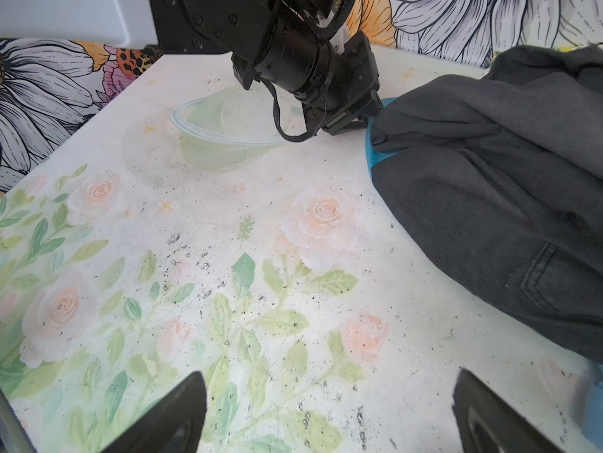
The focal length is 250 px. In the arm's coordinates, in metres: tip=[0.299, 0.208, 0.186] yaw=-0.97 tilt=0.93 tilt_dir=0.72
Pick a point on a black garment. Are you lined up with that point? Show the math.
Black garment: at (539, 185)
Spot straight below the gripper: (356, 376)
Gap right in the picture ≈ 0.157 m
Gap up in the picture ≈ 0.125 m
Picture right, in the arm's axes = (cos(yaw), sin(yaw)) = (cos(-0.97), sin(-0.97)) = (0.565, -0.825)
Picture up, in the arm's axes = (-sin(yaw), cos(yaw)) = (0.825, 0.565)
Move = gap right · picture right + gap up · picture up = 0.157 · (0.565, -0.825) + 0.125 · (0.825, 0.565) = (0.192, -0.059) m
Goal = tip + move = (0.299, 0.208) + (0.192, -0.059) = (0.491, 0.149) m
Distance to move = √(0.192² + (-0.059)²) = 0.201 m
Lined up (within 0.02 m)? 0.201 ≥ 0.02, so no
